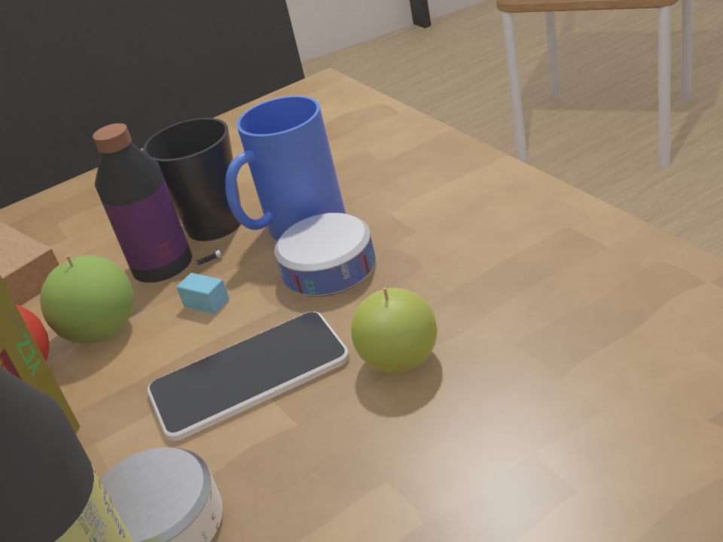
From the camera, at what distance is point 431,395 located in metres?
0.64

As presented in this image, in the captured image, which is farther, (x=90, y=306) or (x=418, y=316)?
(x=90, y=306)

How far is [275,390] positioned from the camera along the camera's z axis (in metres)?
0.67

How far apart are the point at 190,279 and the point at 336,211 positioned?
152mm

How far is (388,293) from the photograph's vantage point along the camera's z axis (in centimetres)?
65.5

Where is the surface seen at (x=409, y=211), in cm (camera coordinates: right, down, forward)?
(4.5, -5.6, 84.9)

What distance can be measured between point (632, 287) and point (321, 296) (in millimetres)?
253

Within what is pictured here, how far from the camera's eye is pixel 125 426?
0.68 meters

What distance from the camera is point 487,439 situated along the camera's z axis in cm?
60.0

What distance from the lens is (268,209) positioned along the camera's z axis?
83.2 centimetres

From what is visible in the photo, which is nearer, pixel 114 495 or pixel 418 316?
pixel 114 495

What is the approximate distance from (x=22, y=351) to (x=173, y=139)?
0.32m

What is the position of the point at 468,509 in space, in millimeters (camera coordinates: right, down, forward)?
(67, 148, 557)

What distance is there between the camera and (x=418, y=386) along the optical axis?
654mm

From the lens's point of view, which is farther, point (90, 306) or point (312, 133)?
point (312, 133)

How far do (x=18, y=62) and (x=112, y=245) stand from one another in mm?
325

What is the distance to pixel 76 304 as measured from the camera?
2.399ft
